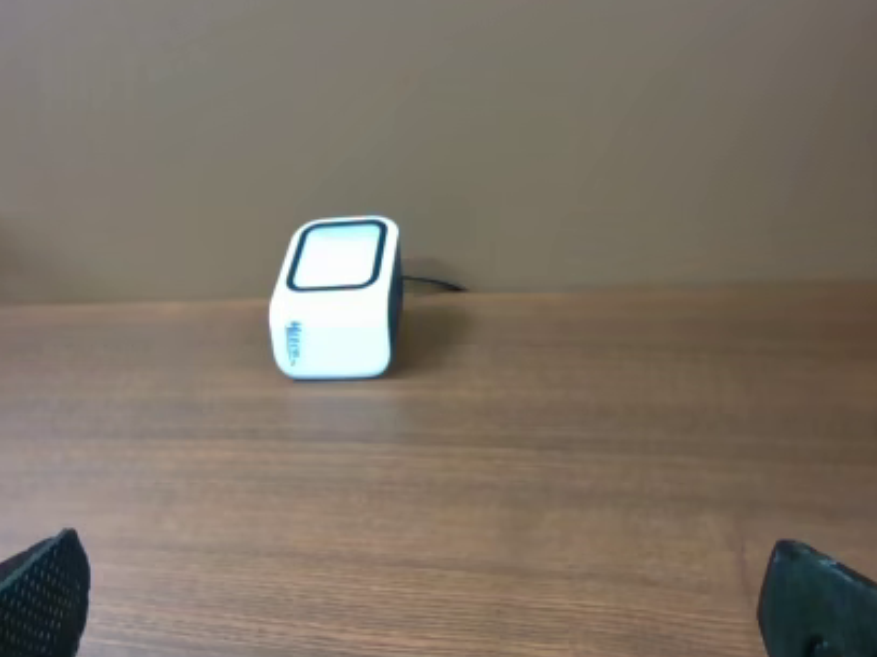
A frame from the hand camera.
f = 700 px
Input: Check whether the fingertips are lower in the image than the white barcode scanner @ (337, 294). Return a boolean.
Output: True.
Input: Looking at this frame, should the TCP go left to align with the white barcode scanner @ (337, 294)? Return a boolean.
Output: True
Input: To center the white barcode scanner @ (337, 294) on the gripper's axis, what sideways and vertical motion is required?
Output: 6.7 centimeters left and 12.6 centimeters down.
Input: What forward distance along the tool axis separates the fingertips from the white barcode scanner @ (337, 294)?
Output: About 39.9 centimeters.
